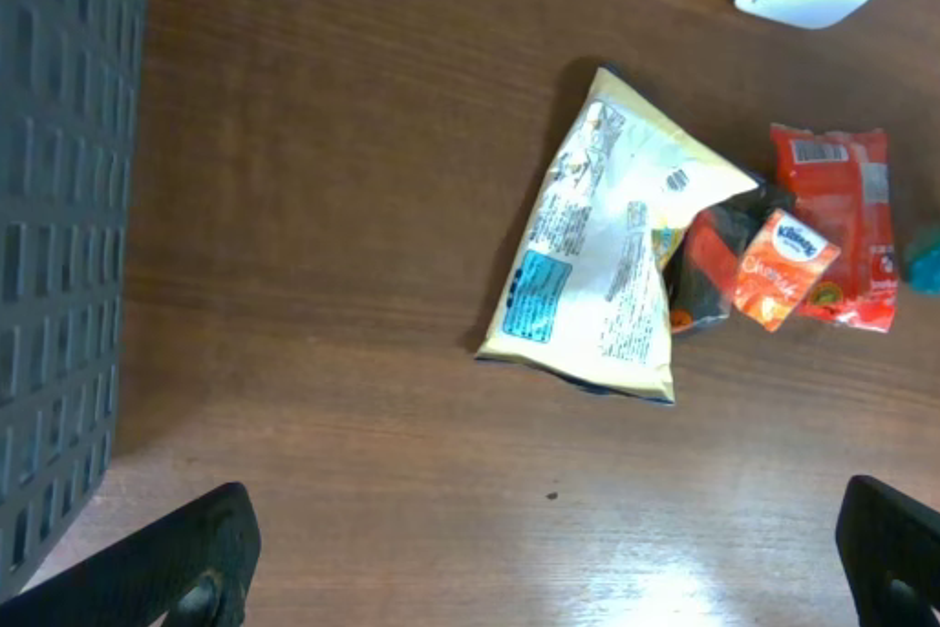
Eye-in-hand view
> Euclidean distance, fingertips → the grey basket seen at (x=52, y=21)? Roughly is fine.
27cm in a straight line.
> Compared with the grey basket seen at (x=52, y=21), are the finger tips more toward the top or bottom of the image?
The finger tips are closer to the bottom edge than the grey basket seen at (x=52, y=21).
